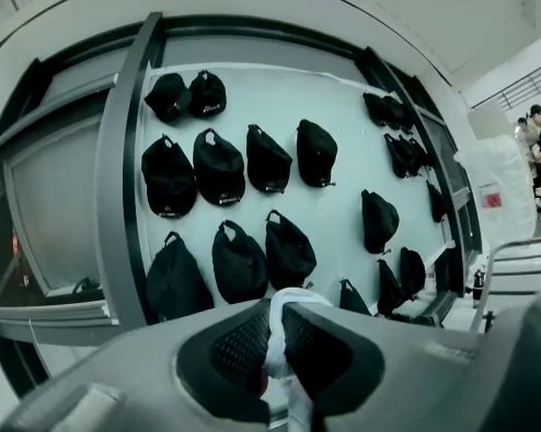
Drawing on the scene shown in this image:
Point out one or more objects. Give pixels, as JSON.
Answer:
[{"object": "cloth", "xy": [277, 336]}]

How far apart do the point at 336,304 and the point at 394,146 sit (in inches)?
34.56

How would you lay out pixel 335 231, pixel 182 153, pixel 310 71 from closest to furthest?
1. pixel 182 153
2. pixel 335 231
3. pixel 310 71

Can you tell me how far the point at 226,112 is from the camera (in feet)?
1.856

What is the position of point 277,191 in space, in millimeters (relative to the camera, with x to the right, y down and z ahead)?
(23, -81, 548)

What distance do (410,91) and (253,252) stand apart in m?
2.578

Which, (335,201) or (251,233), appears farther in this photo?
(335,201)

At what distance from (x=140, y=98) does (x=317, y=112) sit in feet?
2.408

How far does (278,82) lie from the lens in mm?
666

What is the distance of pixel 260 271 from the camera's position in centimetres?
42.4

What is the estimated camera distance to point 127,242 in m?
0.320

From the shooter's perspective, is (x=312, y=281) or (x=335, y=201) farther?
(x=335, y=201)

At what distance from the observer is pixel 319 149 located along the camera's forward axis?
0.513 metres

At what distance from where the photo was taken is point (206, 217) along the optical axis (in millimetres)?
488

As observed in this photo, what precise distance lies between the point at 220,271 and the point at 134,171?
38.4 cm

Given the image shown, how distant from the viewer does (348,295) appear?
1.710 ft

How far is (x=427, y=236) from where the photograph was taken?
76.4cm

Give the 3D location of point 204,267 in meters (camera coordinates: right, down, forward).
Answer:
(-0.194, 0.151, 0.457)
